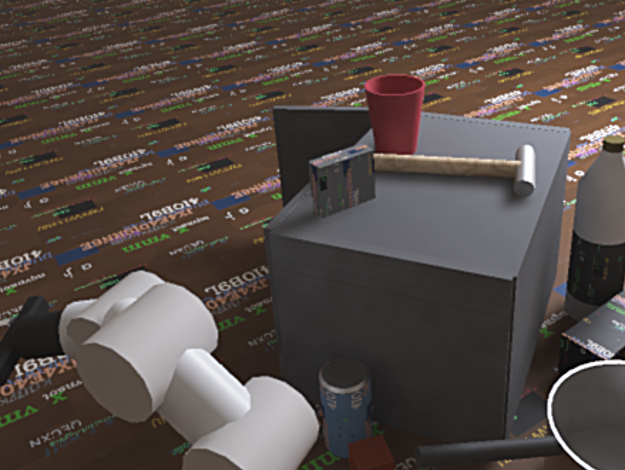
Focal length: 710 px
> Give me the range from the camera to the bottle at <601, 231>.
~41.4 in
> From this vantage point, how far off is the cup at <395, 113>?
~40.6 in
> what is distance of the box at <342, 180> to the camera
~36.8 in
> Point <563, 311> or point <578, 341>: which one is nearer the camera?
Point <578, 341>
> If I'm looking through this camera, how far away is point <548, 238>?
~41.4 in
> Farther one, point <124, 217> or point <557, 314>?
Point <124, 217>
